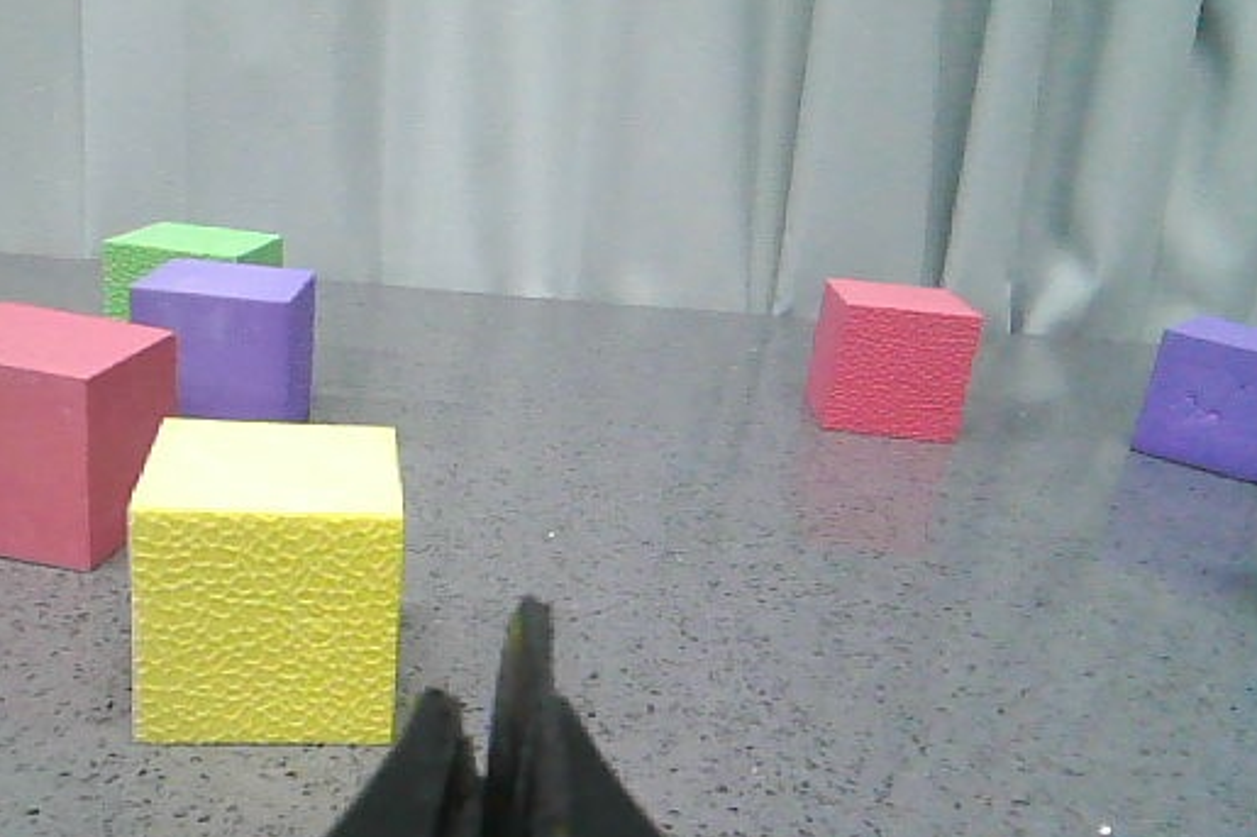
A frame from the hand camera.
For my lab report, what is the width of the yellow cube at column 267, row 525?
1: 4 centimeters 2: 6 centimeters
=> 2: 6 centimeters
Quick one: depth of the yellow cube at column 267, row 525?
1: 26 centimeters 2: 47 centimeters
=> 1: 26 centimeters
